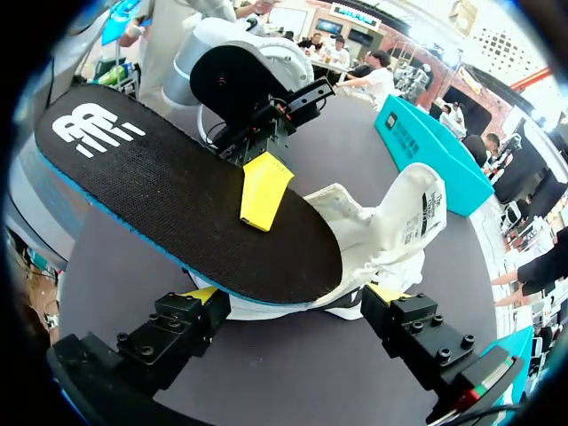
nearest to cam (the shoe at (404, 223)|the insole at (161, 190)): insole
pixel (388, 295) camera range (centimeters): 8.8
dist the shoe at (404, 223) to the insole at (161, 190) (centimeters): 16.4
pixel (404, 187) depth (from camera) (centimeters): 13.6
depth at pixel (203, 186) (centimeters): 7.8
